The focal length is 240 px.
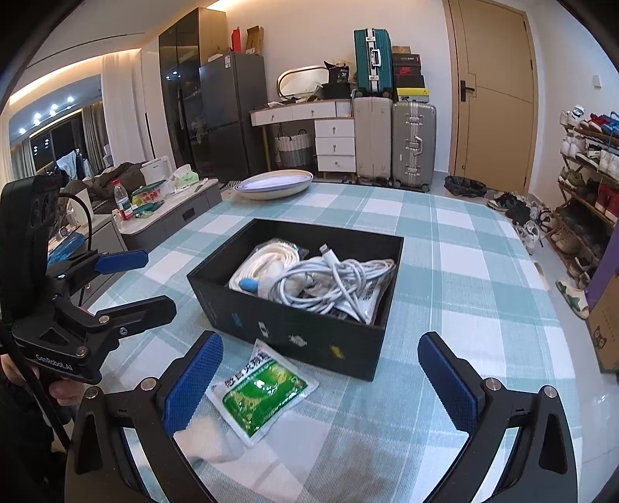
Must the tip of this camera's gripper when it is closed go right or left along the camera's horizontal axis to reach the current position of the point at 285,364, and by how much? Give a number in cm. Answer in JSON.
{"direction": "left", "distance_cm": 3.2}

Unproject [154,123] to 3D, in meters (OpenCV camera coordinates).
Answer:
(-2.319, -2.011, 2.218)

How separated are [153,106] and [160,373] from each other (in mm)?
3658

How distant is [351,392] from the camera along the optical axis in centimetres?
17.7

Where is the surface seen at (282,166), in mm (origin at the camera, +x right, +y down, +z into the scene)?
(-377, -996, 2158)

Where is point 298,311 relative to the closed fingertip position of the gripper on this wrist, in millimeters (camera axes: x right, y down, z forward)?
(-17, -7, 29)

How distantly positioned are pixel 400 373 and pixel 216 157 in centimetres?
273.5

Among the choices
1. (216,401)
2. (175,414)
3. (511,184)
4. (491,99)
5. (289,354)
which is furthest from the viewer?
(511,184)

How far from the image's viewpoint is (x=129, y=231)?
73.7 centimetres

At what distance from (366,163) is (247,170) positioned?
47.57 inches

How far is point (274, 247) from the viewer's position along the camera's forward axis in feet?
0.869

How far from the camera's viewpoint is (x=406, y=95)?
1413 mm

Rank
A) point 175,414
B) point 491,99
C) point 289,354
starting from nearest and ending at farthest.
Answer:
point 175,414, point 289,354, point 491,99

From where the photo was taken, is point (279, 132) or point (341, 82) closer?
point (341, 82)

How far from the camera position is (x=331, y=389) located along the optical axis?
181 millimetres

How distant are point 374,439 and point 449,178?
1.396 metres

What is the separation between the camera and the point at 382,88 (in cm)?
141.5

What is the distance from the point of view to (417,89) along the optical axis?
4.436ft

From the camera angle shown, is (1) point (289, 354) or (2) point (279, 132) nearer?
(1) point (289, 354)

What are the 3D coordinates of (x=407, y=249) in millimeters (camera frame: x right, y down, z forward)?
(129, -27, 338)

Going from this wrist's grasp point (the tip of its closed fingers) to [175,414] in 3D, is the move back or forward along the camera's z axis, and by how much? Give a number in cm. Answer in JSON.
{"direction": "back", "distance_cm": 7.2}

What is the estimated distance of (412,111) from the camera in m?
1.396

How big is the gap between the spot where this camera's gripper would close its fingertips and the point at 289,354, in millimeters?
90

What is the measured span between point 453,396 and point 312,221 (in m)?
0.389

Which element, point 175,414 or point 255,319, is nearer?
point 175,414

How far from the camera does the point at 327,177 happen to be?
6.797 feet

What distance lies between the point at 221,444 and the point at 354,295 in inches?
6.76
